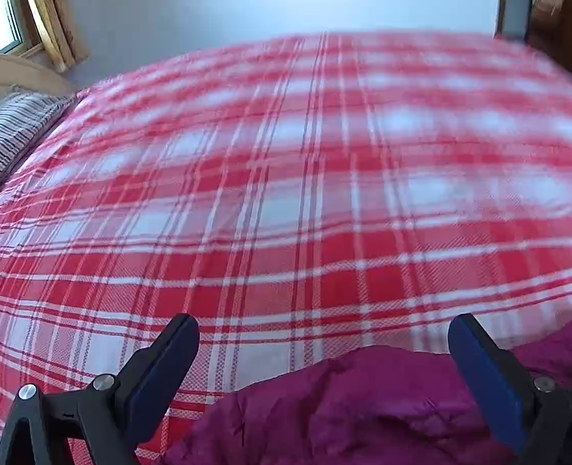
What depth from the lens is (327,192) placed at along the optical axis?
1.144 ft

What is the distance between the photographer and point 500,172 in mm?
325

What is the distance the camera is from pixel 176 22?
150.2 cm

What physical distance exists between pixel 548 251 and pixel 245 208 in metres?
0.339

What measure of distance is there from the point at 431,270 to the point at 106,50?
2.237 meters

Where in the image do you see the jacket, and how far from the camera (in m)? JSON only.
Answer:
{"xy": [345, 437], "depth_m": 0.152}

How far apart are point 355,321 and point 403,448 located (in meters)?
0.113

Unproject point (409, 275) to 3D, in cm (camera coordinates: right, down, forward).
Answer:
(10.7, 3.8, 25.8)

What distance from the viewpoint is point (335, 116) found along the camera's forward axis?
0.466 m

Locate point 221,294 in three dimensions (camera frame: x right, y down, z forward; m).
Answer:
(-0.061, 0.058, 0.286)

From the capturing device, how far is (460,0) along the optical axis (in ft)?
4.342

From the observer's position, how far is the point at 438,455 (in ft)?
0.465

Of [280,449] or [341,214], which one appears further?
[341,214]

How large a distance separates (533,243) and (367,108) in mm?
334

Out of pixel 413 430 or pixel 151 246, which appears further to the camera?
pixel 151 246

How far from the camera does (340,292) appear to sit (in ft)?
0.862

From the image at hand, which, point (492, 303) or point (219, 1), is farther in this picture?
point (219, 1)

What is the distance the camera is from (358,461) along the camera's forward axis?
0.463 feet
